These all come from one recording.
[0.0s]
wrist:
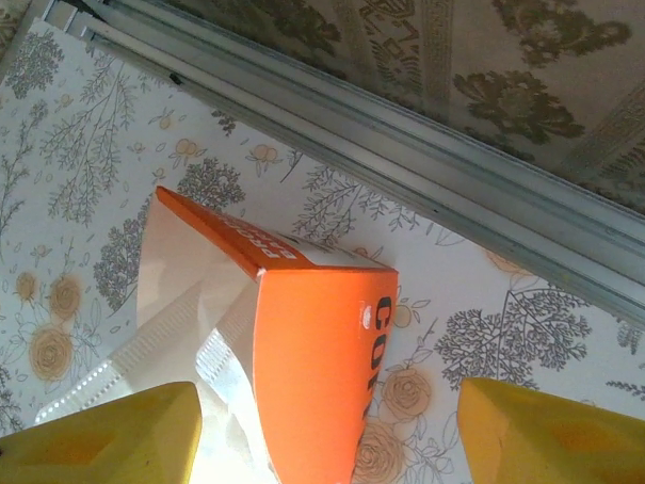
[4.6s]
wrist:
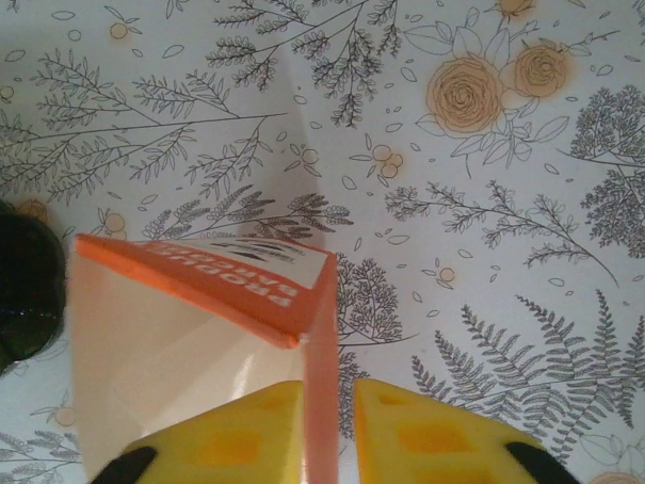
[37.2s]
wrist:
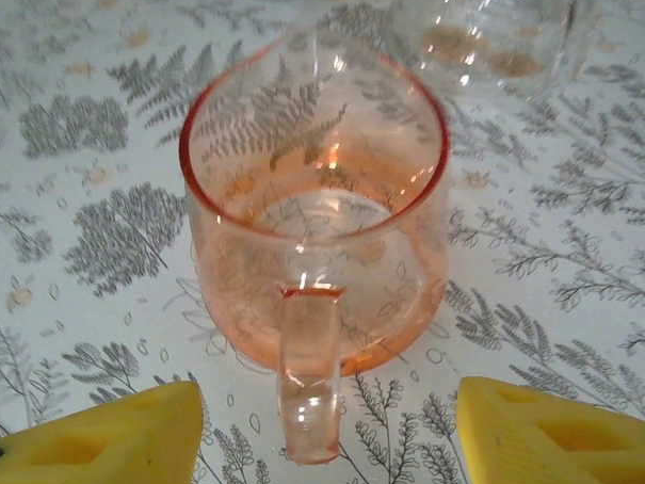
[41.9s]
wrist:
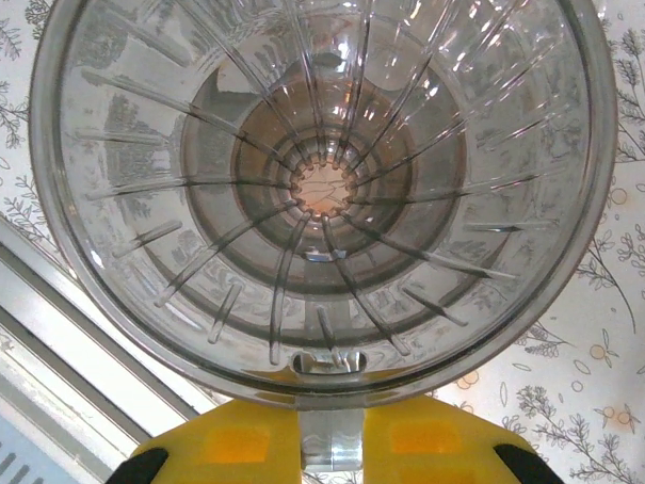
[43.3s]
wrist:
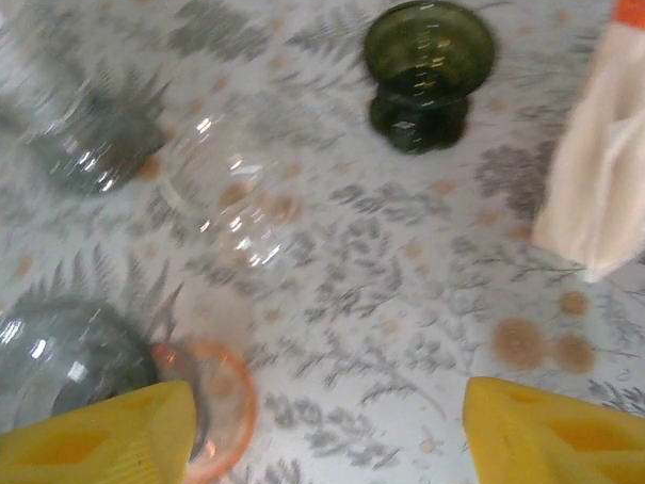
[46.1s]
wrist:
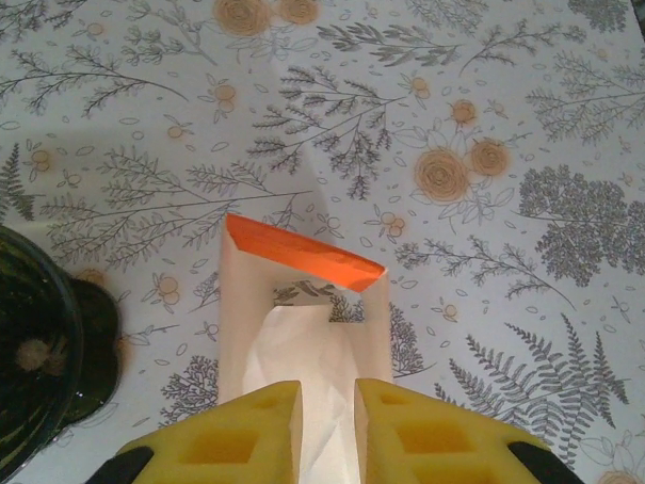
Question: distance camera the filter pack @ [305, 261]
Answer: 12.9 cm

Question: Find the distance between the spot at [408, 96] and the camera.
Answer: 30.1 cm

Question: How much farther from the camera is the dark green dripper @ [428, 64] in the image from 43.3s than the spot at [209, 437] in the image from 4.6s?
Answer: 28.7 cm

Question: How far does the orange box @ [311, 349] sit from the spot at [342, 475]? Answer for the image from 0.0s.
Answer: 7.9 cm

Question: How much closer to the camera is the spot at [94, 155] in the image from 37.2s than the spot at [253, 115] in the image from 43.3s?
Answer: 18.7 cm

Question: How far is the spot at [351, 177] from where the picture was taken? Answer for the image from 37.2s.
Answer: 21.4 cm

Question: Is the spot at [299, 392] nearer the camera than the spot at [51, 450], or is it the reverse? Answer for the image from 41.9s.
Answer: the spot at [299, 392]

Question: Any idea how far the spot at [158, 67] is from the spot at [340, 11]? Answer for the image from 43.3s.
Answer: 21.1 cm

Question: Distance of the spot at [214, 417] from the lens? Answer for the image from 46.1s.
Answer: 7.3 cm

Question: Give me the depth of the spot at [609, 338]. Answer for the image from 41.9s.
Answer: 23.4 cm

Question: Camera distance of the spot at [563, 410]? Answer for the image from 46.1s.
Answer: 26.6 cm

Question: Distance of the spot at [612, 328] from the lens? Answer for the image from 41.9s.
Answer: 23.4 cm

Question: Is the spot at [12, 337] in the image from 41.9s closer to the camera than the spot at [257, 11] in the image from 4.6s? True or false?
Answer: false

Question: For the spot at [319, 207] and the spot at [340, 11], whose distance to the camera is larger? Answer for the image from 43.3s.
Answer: the spot at [340, 11]

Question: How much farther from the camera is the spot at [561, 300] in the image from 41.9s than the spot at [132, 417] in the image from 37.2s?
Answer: 16.2 cm

